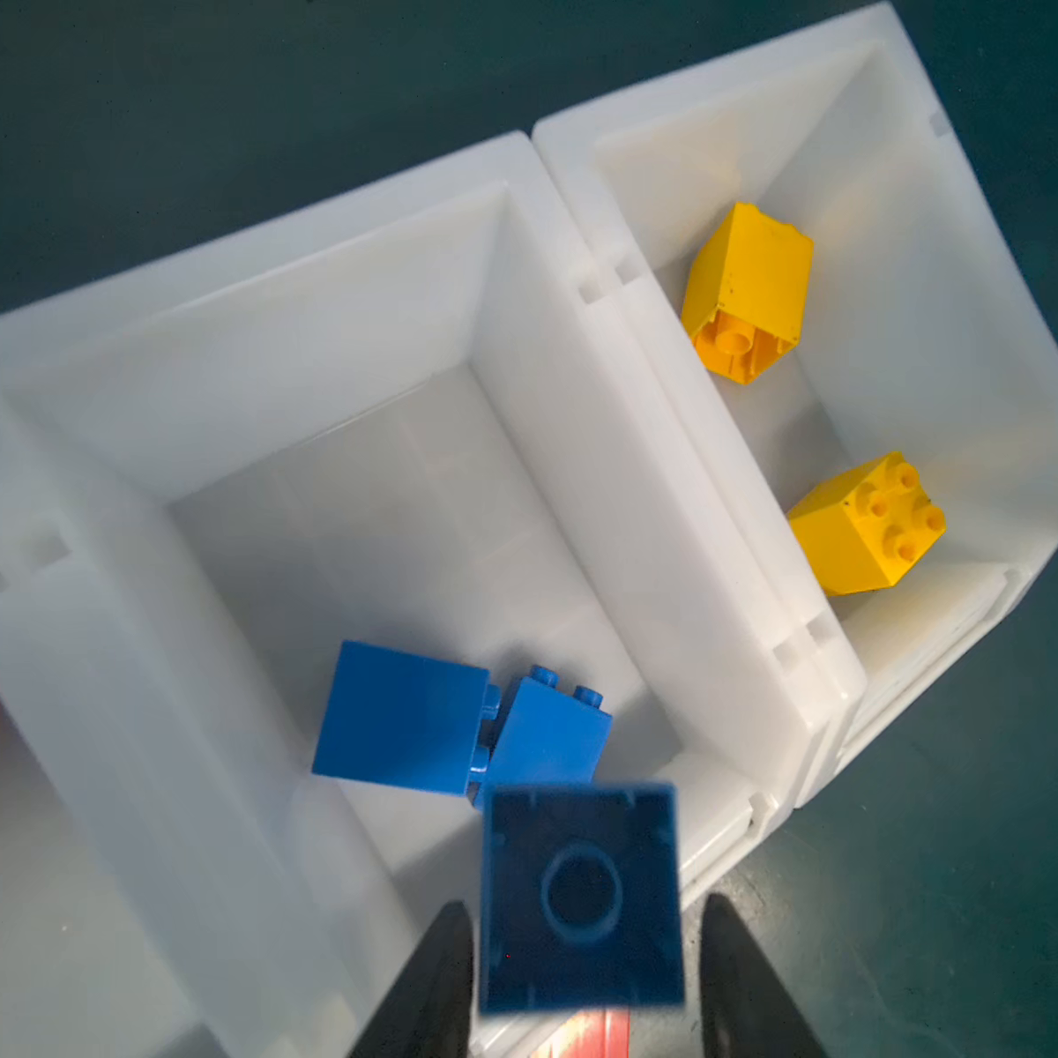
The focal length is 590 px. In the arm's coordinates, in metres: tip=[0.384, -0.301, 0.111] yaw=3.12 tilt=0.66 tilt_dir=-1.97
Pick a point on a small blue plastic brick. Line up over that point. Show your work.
Small blue plastic brick: at (410, 707)
Going straight down, the gripper lands at: (580, 911)
Error right in the image: about -0.027 m
Error up in the image: about 0.025 m
Image right, in the arm's axes = (cos(yaw), sin(yaw)) = (cos(3.12), sin(3.12)) = (-1.000, 0.022)
Image up, in the arm's axes = (-sin(yaw), cos(yaw)) = (-0.022, -1.000)
Move = error right * image right + error up * image up = -0.027 * (-1.000, 0.022) + 0.025 * (-0.022, -1.000) = (0.026, -0.026) m
Goal = tip + move = (0.384, -0.301) + (0.026, -0.026) = (0.410, -0.327) m
Distance to move = sqrt(0.026^2 + (-0.026)^2) = 0.037 m
Lined up before the move (within 0.02 m)? 0.037 >= 0.02, so no
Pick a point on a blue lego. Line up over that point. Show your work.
Blue lego: at (551, 743)
Going straight down, the gripper lands at: (580, 911)
Error right in the image: about 0.013 m (measured in the arm's xy plane; from this camera angle, the point appears left of the landing spot)
Error up in the image: about 0.014 m
Image right, in the arm's axes = (cos(yaw), sin(yaw)) = (cos(3.12), sin(3.12)) = (-1.000, 0.022)
Image up, in the arm's axes = (-sin(yaw), cos(yaw)) = (-0.022, -1.000)
Move = error right * image right + error up * image up = 0.013 * (-1.000, 0.022) + 0.014 * (-0.022, -1.000) = (-0.013, -0.014) m
Goal = tip + move = (0.384, -0.301) + (-0.013, -0.014) = (0.371, -0.315) m
Distance to move = sqrt((-0.013)^2 + (-0.014)^2) = 0.019 m
Lined up before the move (within 0.02 m)? 0.019 < 0.02, so yes
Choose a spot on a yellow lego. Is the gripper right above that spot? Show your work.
Yellow lego: at (745, 299)
Going straight down, the gripper lands at: (580, 911)
Error right in the image: about 0.074 m
Error up in the image: about 0.146 m
Image right, in the arm's axes = (cos(yaw), sin(yaw)) = (cos(3.12), sin(3.12)) = (-1.000, 0.022)
Image up, in the arm's axes = (-sin(yaw), cos(yaw)) = (-0.022, -1.000)
Move = error right * image right + error up * image up = 0.074 * (-1.000, 0.022) + 0.146 * (-0.022, -1.000) = (-0.077, -0.144) m
Goal = tip + move = (0.384, -0.301) + (-0.077, -0.144) = (0.307, -0.445) m
Distance to move = sqrt((-0.077)^2 + (-0.144)^2) = 0.163 m
Lined up (within 0.02 m)? 0.163 >= 0.02, so no
